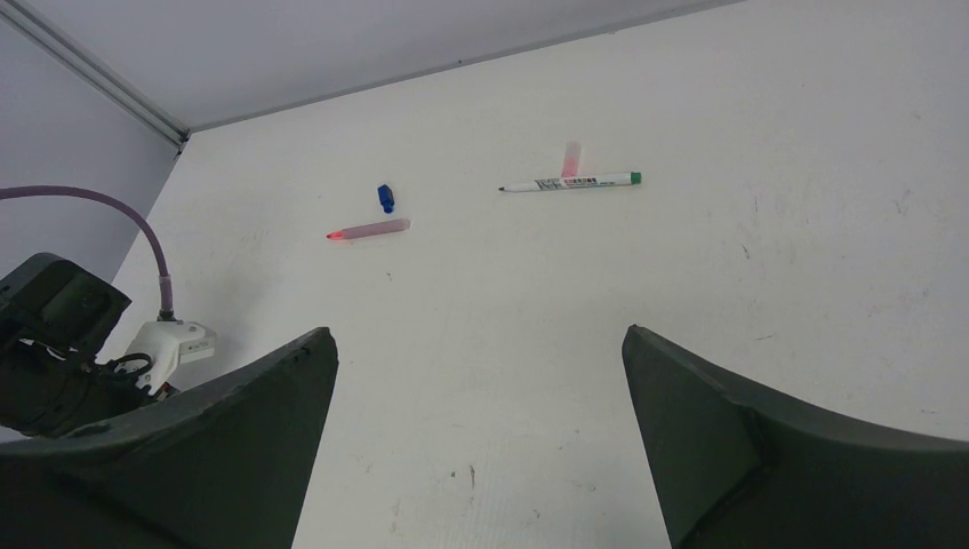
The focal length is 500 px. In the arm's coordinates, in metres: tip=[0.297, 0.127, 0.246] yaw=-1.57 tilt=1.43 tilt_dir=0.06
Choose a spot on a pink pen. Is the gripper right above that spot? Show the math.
Pink pen: at (394, 225)
Where the gripper would land: (615, 467)
Offset right in the image ≈ -0.196 m
Offset up in the image ≈ 0.253 m
Image right, in the arm's axes = (cos(yaw), sin(yaw)) = (cos(-1.57), sin(-1.57)) = (0.001, -1.000)
Image up, in the arm's axes = (-sin(yaw), cos(yaw)) = (1.000, 0.001)
Move = offset right × image right + offset up × image up = -0.196 × (0.001, -1.000) + 0.253 × (1.000, 0.001) = (0.253, 0.196) m
Goal = tip + move = (0.297, 0.127) + (0.253, 0.196) = (0.550, 0.323) m
Distance to move = √(0.253² + 0.196²) = 0.320 m
Lined up (within 0.02 m)? 0.320 ≥ 0.02, so no
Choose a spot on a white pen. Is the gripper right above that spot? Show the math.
White pen: at (631, 177)
Where the gripper would land: (615, 467)
Offset right in the image ≈ 0.046 m
Offset up in the image ≈ 0.233 m
Image right, in the arm's axes = (cos(yaw), sin(yaw)) = (cos(-1.57), sin(-1.57)) = (0.001, -1.000)
Image up, in the arm's axes = (-sin(yaw), cos(yaw)) = (1.000, 0.001)
Move = offset right × image right + offset up × image up = 0.046 × (0.001, -1.000) + 0.233 × (1.000, 0.001) = (0.233, -0.046) m
Goal = tip + move = (0.297, 0.127) + (0.233, -0.046) = (0.530, 0.081) m
Distance to move = √(0.233² + (-0.046)²) = 0.237 m
Lined up (within 0.02 m)? 0.237 ≥ 0.02, so no
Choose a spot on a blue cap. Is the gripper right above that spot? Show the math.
Blue cap: at (385, 193)
Where the gripper would land: (615, 467)
Offset right in the image ≈ -0.206 m
Offset up in the image ≈ 0.292 m
Image right, in the arm's axes = (cos(yaw), sin(yaw)) = (cos(-1.57), sin(-1.57)) = (0.001, -1.000)
Image up, in the arm's axes = (-sin(yaw), cos(yaw)) = (1.000, 0.001)
Move = offset right × image right + offset up × image up = -0.206 × (0.001, -1.000) + 0.292 × (1.000, 0.001) = (0.292, 0.206) m
Goal = tip + move = (0.297, 0.127) + (0.292, 0.206) = (0.589, 0.333) m
Distance to move = √(0.292² + 0.206²) = 0.357 m
Lined up (within 0.02 m)? 0.357 ≥ 0.02, so no
